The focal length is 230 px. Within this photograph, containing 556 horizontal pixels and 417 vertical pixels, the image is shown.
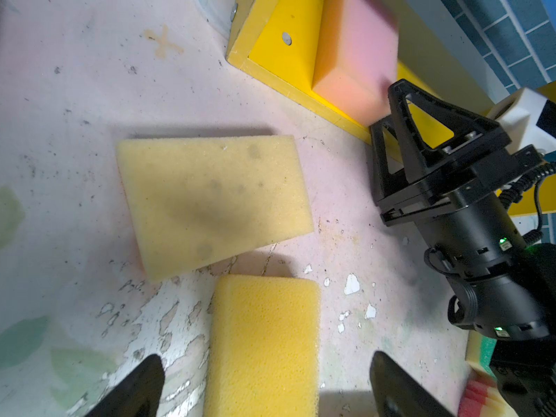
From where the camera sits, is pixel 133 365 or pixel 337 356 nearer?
pixel 133 365

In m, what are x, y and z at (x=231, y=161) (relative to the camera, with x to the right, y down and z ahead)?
(-0.030, -0.027, 0.148)

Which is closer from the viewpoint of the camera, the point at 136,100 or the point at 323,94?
the point at 136,100

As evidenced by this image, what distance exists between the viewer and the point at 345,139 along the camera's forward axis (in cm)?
24.4

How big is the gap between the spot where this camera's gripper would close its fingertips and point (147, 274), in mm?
71

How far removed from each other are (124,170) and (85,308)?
0.230ft

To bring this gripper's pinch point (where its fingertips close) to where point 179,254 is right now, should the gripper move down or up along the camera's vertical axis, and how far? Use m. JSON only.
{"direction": "up", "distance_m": 0.034}

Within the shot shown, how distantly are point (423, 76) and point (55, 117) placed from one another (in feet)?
1.268

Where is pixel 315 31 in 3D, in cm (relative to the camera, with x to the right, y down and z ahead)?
(3.2, -14.5, 22.2)

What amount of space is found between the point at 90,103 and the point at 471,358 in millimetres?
464

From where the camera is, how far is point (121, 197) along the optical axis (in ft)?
0.427

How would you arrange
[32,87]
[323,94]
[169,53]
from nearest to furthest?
[32,87] → [169,53] → [323,94]

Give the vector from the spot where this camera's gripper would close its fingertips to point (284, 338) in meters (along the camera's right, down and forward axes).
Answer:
(0.010, 0.019, 0.053)

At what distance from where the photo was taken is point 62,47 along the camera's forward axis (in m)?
0.128

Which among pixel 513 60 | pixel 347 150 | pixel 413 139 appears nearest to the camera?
pixel 413 139

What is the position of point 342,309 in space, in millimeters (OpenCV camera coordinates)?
(57, 85, 208)

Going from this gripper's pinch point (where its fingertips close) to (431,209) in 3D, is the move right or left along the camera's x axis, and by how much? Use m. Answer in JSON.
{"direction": "right", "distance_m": 0.116}

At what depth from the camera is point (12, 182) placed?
10.7 cm

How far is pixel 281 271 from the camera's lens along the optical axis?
18.0 centimetres

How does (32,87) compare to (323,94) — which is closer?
(32,87)

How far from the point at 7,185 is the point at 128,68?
0.087 metres

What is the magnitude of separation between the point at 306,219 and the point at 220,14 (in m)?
0.158

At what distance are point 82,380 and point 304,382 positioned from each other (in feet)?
0.408

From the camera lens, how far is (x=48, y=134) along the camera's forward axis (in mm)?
117

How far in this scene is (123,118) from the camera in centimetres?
13.8

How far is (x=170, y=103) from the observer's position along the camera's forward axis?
0.155 m

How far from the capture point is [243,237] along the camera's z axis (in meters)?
0.144
